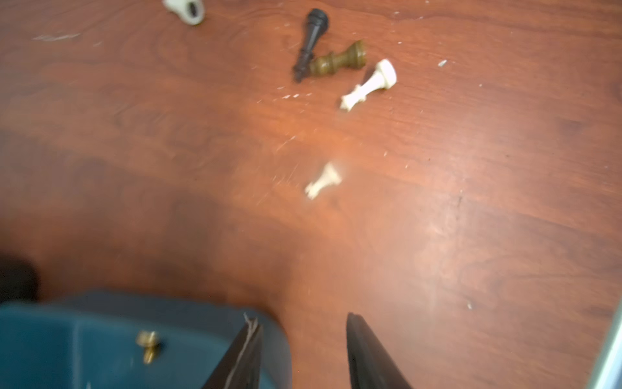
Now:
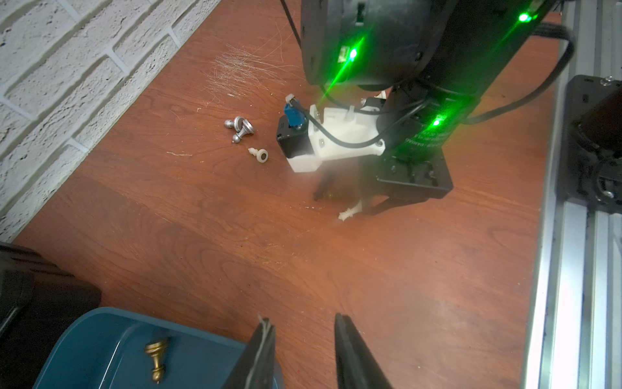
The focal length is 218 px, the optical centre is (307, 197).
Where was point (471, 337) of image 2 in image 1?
[551, 260]
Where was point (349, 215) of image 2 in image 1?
[359, 98]
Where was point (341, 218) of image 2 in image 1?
[346, 106]
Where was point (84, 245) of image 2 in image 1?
out of view
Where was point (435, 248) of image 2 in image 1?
[509, 134]
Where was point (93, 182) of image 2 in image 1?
out of view
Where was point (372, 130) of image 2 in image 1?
out of view
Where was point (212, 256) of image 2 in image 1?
[158, 198]
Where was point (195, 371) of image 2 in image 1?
[177, 340]
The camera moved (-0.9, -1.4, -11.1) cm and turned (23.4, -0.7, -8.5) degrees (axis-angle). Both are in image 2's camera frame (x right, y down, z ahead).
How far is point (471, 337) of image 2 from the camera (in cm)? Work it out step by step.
In image 1: (551, 260)
Lens distortion: small, but non-square pixels can throw off triangulation
Estimated depth ≈ 23.1 cm
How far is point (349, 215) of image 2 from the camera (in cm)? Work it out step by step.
In image 1: (359, 98)
Lens distortion: small
With the camera's turn undone = (359, 98) rotated by (-23.4, 0.7, 8.5) degrees = (364, 201)
Disparity in x = 364 - 349 = 15 px
Pixels from centre = 364 - 307 = 57 px
Depth = (focal length × move right - pixels from centre × move ahead) / disparity = (218 × (-0.9) - 57 × (-11.1)) / 15 = (-196.2 - (-632.7)) / 15 = 436.5 / 15 = 29.1 cm
